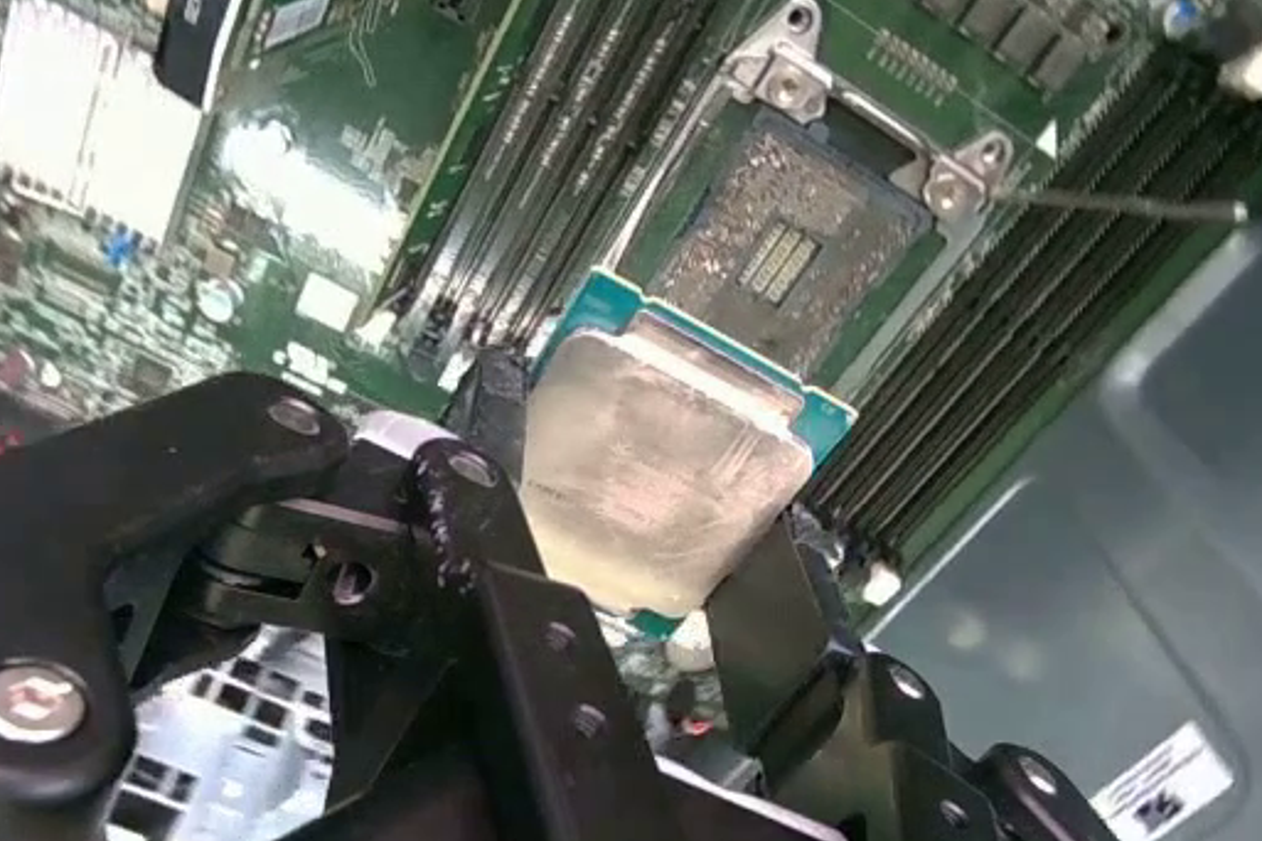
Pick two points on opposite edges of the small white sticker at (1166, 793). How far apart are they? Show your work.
Physical size ≈ 1.4 cm
Edges: (1141, 761), (1186, 819)
Size in the image = √((1186 − 1141)² + (819 − 761)²) = 73 px
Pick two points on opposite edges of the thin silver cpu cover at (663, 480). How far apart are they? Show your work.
Physical size ≈ 4.0 cm
Edges: (530, 407), (758, 533)
Size in the image = √((758 − 530)² + (533 − 407)²) = 260 px
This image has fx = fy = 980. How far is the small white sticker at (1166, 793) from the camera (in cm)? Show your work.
Depth = focal length × physical size / size in the image = 980 × 1.4 / 73 = 18.8 cm
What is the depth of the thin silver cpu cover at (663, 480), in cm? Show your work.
Depth = focal length × physical size / size in the image = 980 × 4.0 / 260 = 15.1 cm
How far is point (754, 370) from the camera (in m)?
0.140
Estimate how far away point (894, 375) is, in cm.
25.8
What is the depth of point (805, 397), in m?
0.142
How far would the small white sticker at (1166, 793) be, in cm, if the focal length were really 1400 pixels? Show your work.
Depth = focal length × physical size / size in the image = 1400 × 1.4 / 73 = 26.8 cm
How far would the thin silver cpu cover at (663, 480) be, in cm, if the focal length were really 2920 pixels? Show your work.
Depth = focal length × physical size / size in the image = 2920 × 4.0 / 260 = 44.9 cm
